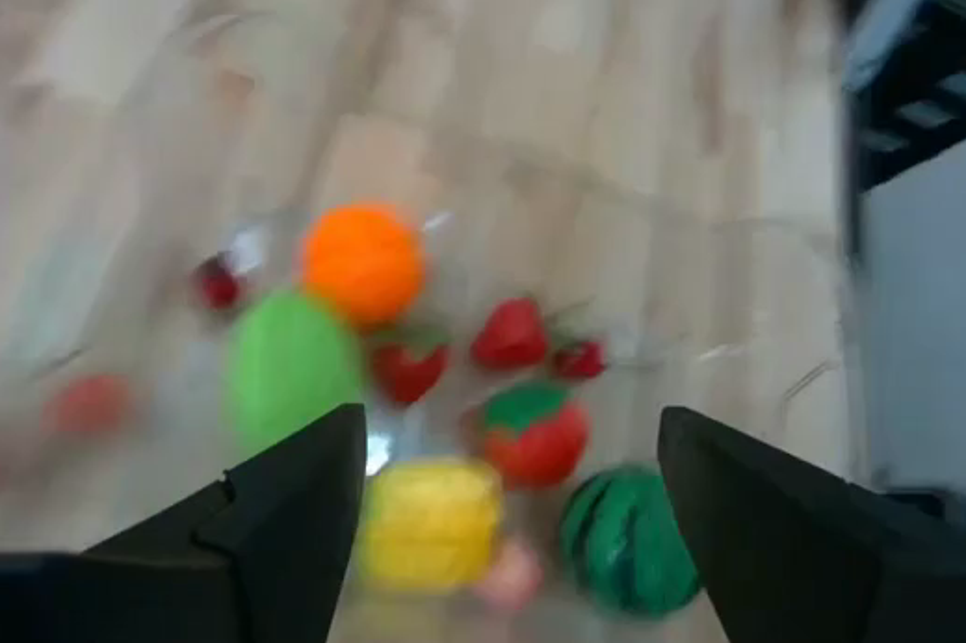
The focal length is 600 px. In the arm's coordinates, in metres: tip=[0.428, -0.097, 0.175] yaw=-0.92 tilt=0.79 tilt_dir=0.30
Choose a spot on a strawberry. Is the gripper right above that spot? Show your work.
Strawberry: pixel (511, 344)
Going straight down, the gripper lands at: (375, 505)
Offset right in the image ≈ 0.060 m
Offset up in the image ≈ 0.074 m
Image right, in the arm's axes = (cos(yaw), sin(yaw)) = (cos(-0.92), sin(-0.92)) = (0.606, -0.796)
Image up, in the arm's axes = (-sin(yaw), cos(yaw)) = (0.796, 0.606)
Move = offset right · image right + offset up · image up = 0.060 · (0.606, -0.796) + 0.074 · (0.796, 0.606) = (0.095, -0.003) m
Goal = tip + move = (0.428, -0.097) + (0.095, -0.003) = (0.523, -0.100) m
Distance to move = √(0.095² + (-0.003)²) = 0.095 m
Lined up (within 0.02 m)? 0.095 ≥ 0.02, so no
